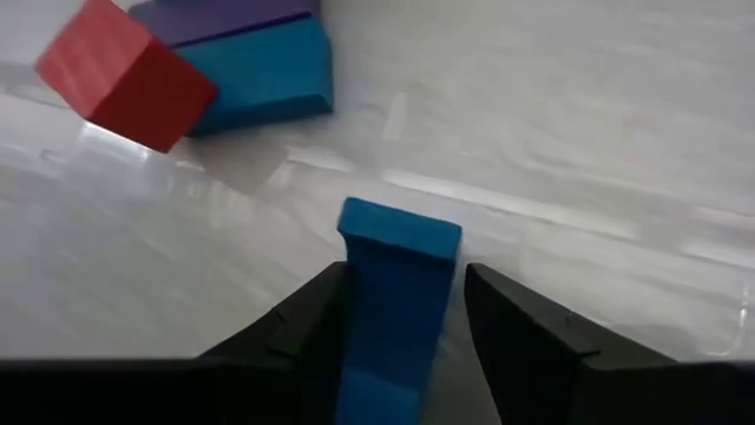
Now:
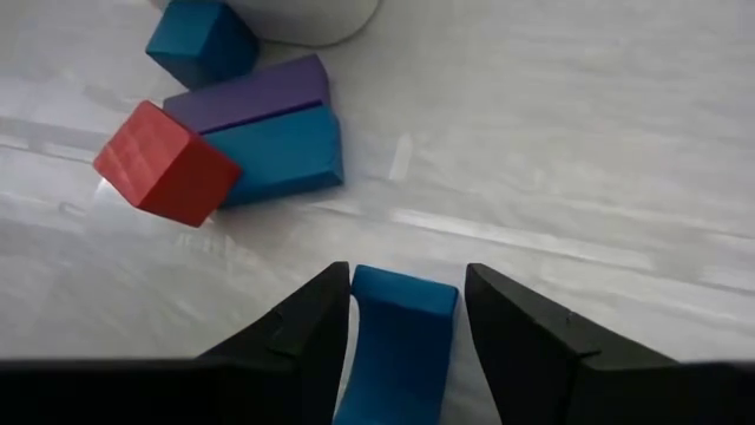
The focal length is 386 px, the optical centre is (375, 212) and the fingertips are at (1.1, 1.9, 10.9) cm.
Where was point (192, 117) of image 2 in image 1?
[162, 28]
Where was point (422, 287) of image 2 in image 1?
[419, 225]
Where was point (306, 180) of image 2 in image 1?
[290, 103]
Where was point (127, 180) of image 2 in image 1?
[76, 87]
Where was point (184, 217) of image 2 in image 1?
[149, 140]
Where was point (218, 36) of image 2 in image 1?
out of view
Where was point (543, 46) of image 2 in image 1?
out of view
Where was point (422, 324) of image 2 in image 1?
[418, 268]
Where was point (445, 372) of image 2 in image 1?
[440, 320]
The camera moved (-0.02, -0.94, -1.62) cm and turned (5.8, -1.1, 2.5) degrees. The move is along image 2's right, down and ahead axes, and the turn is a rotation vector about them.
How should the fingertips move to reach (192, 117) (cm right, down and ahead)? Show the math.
Same point in image 1: (162, 28)
Lens distortion: small
Without the rotation = (162, 28) rotated by (-5.8, 1.1, -2.5) degrees = (173, 84)
Disparity in y = 84 - 117 = -33 px
Pixels from centre = 84 - 212 = -128 px
Depth = (focal length * move down - pixels from centre * move ahead) / disparity = (386 * (-0.94) - (-128) * (-1.62)) / (-33) = (-362.84 - 207.36) / (-33) = -570.2 / (-33) = 17.3 cm
Right of the camera = (x - centre x) * depth / focal length = (192 - 375) * 17.3 / 386 = -8.2 cm
Down from the camera = (y - centre y) * depth / focal length = (117 - 212) * 17.3 / 386 = -4.3 cm
Offset = (right, down, depth) - fingertips = (-8.2, -4.3, 17.3) - (1.1, 1.9, 10.9) = (-9.3, -6.2, 6.4) cm
If I closed now, would that point be between the fingertips? no
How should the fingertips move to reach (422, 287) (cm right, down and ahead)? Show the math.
Same point in image 1: (419, 225)
Lens distortion: small
Without the rotation = (419, 225) rotated by (-5.8, 1.1, -2.5) degrees = (428, 262)
Disparity in y = 262 - 287 = -25 px
Pixels from centre = 262 - 212 = 50 px
Depth = (focal length * move down - pixels from centre * move ahead) / disparity = (386 * (-0.94) - 50 * (-1.62)) / (-25) = (-362.84 - (-81)) / (-25) = -281.84 / (-25) = 11.3 cm
Right of the camera = (x - centre x) * depth / focal length = (422 - 375) * 11.3 / 386 = 1.4 cm
Down from the camera = (y - centre y) * depth / focal length = (287 - 212) * 11.3 / 386 = 2.2 cm
Offset = (right, down, depth) - fingertips = (1.4, 2.2, 11.3) - (1.1, 1.9, 10.9) = (0.3, 0.3, 0.4) cm
If I closed now, would that point be between the fingertips? yes
